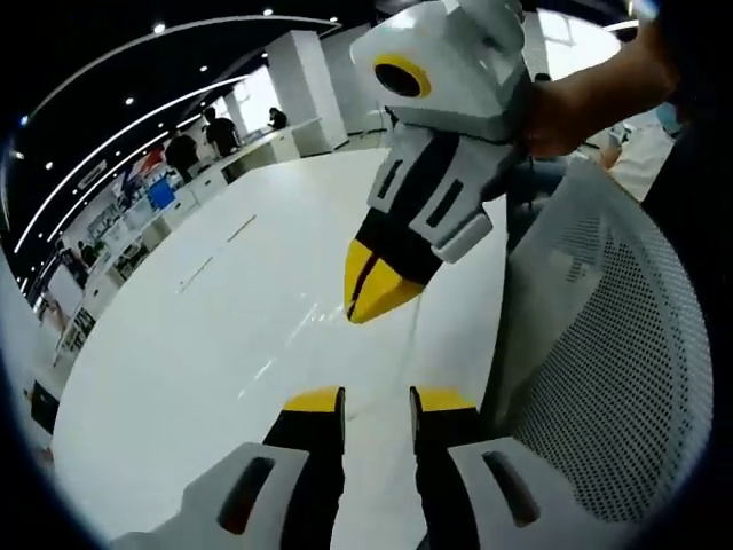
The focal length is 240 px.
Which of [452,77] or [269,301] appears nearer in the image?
[452,77]

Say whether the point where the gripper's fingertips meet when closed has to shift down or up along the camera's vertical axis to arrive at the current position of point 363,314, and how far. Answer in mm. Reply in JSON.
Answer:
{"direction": "up", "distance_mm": 28}

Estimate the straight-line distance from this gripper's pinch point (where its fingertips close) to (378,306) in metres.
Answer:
0.036

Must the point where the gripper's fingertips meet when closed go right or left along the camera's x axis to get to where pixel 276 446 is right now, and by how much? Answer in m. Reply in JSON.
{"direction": "left", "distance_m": 0.028}

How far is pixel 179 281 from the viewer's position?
44.5cm

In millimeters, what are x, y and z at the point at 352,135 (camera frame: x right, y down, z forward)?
(-451, -2992, 4576)

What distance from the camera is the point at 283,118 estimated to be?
3.627 metres

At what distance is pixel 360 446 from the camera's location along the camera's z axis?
0.171 m

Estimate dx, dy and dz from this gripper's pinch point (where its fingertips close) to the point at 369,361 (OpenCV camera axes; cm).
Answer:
(-0.1, 3.5, 10.7)

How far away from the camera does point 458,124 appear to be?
3.76 inches

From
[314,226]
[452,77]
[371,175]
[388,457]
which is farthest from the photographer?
[371,175]

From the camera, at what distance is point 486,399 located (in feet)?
0.601

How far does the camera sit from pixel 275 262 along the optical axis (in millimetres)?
393

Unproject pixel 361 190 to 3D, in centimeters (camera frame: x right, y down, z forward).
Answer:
(-2.7, -19.1, 52.4)

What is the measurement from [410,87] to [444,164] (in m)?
0.054

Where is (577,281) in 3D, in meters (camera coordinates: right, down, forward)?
(0.164, 0.004, 0.144)

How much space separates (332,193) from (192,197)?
7.338 ft

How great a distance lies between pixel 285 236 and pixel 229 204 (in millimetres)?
496

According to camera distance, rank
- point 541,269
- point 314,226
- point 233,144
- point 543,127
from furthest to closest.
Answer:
point 233,144 > point 314,226 > point 541,269 > point 543,127

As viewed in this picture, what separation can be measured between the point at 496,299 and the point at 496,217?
176 mm

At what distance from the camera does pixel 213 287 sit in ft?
1.274

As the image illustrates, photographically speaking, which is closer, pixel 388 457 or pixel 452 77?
pixel 452 77

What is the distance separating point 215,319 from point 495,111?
0.411 m

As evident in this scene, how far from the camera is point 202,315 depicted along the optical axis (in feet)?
1.104

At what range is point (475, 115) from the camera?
0.258ft

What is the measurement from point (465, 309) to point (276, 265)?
30.0cm

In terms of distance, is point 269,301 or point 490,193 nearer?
point 490,193
